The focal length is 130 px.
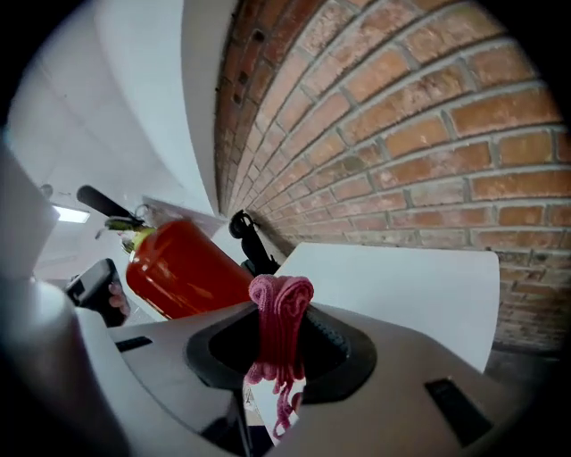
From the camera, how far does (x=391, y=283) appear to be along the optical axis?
10.77 inches

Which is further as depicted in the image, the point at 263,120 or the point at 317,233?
the point at 317,233

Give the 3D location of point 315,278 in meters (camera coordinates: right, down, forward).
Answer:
(0.127, 0.158, 0.495)

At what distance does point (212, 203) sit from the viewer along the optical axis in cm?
140.2

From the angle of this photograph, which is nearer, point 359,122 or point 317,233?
point 359,122

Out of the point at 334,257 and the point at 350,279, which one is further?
the point at 334,257

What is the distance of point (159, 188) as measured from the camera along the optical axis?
6.722 ft

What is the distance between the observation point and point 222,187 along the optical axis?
3.534 ft

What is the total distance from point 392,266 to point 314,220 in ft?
1.071

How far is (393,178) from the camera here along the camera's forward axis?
0.218 meters

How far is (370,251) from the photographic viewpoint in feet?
1.299

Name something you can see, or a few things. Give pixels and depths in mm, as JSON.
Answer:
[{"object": "cloth", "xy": [279, 321], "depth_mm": 81}]

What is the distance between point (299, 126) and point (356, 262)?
42.5cm

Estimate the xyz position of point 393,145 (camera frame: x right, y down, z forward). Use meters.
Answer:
(0.198, -0.160, 0.173)

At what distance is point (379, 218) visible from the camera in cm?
31.1

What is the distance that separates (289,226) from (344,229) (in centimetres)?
36.1

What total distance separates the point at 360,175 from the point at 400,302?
0.980 ft

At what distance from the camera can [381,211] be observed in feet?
0.958
